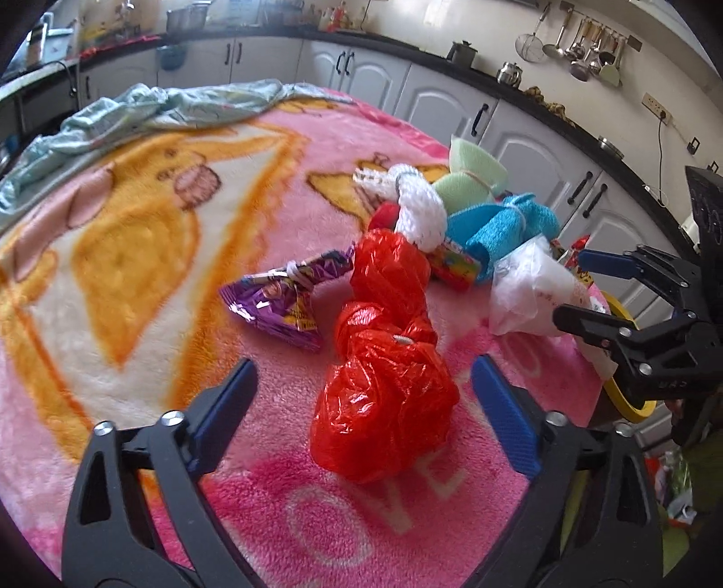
depth to pixel (492,455): 13.1 centimeters
depth to pixel (160,334): 12.8 centimeters
depth to pixel (211,455): 6.4 centimeters
depth to pixel (570,404): 16.6 centimeters
depth to pixel (241,448): 10.7 centimeters
depth to pixel (335,225): 22.4 centimeters
range to pixel (387,258): 13.6 centimeters
